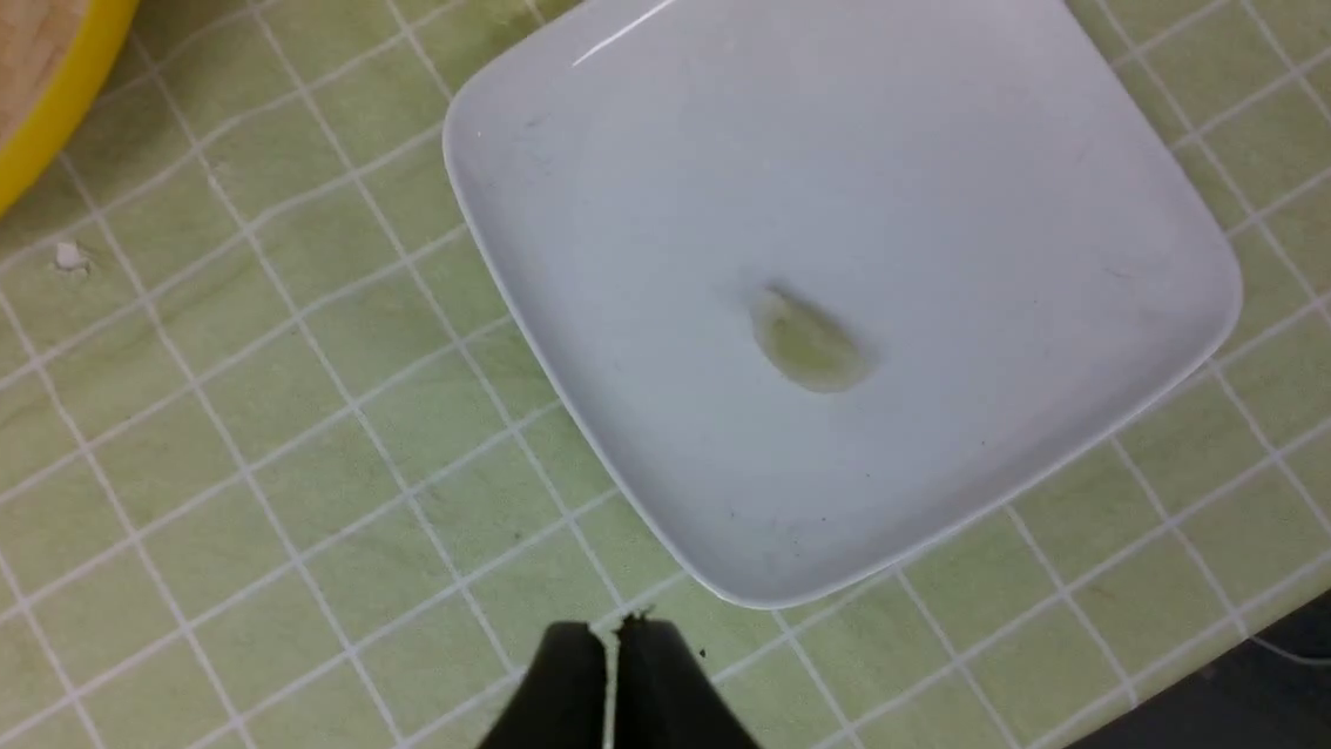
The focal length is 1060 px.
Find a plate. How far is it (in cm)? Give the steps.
Position in the image: (889, 156)
Opposite edges: (563, 398), (1100, 57)
Span in pixels = √((1100 − 563)² + (398 − 57)²) = 636 px
True span ≈ 23.9 cm
Distance from the camera = focal length × true span ÷ span in pixels = 1060 × 23.9 ÷ 636 = 39.8 cm
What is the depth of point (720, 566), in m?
0.386
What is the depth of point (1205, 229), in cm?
38.7
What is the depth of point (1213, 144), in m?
0.414
